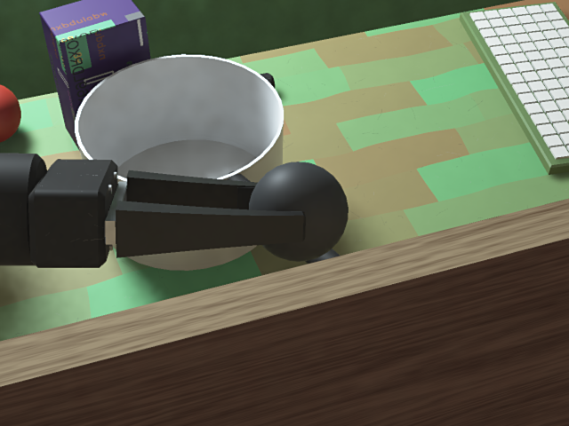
- the ball at (308, 198) depth: 0.50 metres.
- camera distance difference pixel (12, 122) vs pixel (4, 253): 0.52 metres.
- pixel (253, 172)/pixel (232, 157) closer to camera: Pixel (253, 172).
- range delta pixel (49, 87) minus pixel (553, 30): 0.33 metres.
- range to pixel (300, 242): 0.51 metres.
- line length the ball at (308, 198) to pixel (253, 172): 0.35 metres.
- line length pixel (49, 87) to pixel (4, 253): 1.04 metres.
